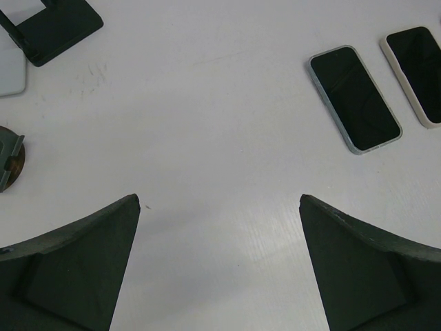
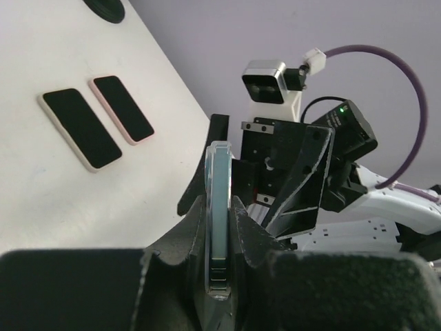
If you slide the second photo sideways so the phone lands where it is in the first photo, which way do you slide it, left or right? right
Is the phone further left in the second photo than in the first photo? yes
